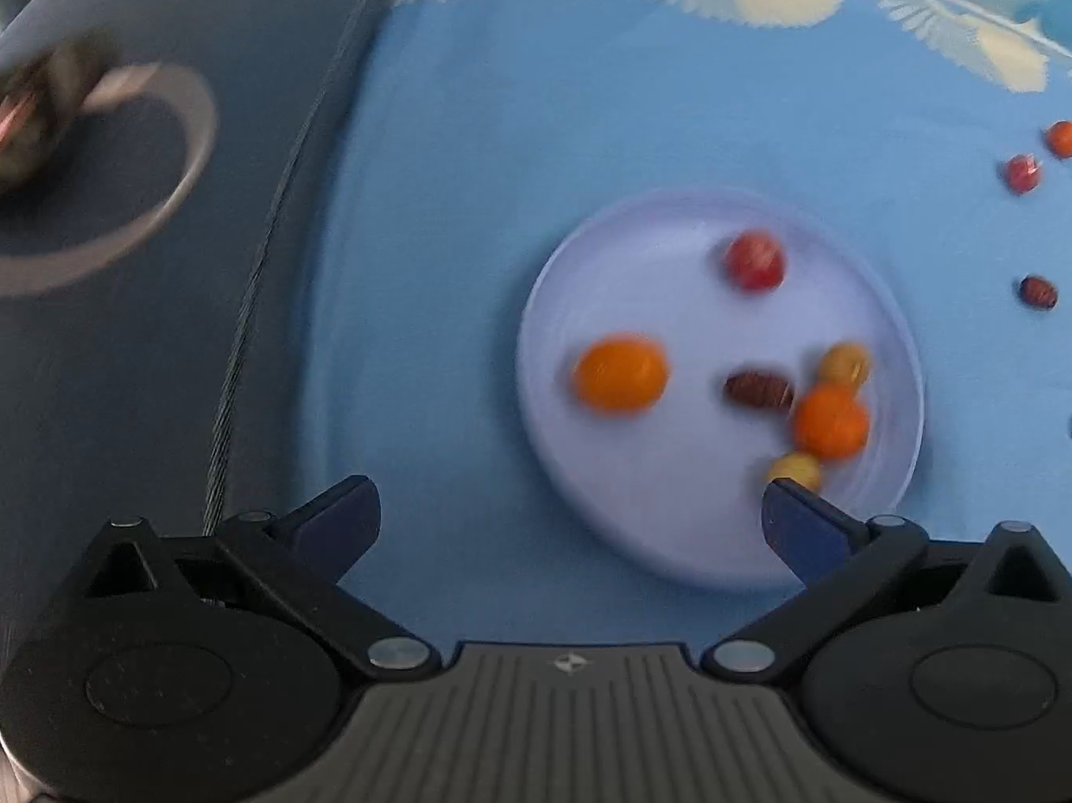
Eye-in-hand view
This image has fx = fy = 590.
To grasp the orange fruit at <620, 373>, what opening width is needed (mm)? 40 millimetres.
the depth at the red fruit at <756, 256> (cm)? 28.2 centimetres.
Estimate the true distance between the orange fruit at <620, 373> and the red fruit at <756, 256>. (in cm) 10.0 centimetres.
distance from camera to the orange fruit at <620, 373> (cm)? 24.0 centimetres.
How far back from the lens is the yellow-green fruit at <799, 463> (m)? 0.240 metres.
